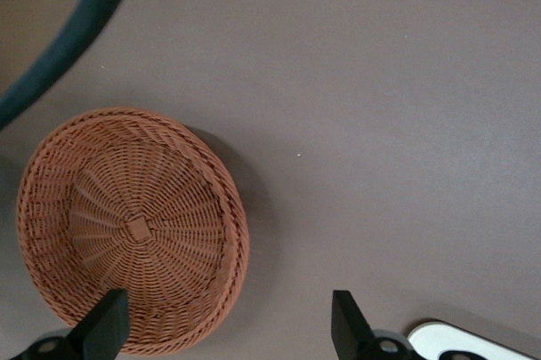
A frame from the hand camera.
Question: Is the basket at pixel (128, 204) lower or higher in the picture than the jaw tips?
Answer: higher

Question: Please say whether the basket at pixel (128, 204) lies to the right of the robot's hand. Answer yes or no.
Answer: no

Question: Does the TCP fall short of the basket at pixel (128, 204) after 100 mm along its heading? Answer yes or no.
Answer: yes

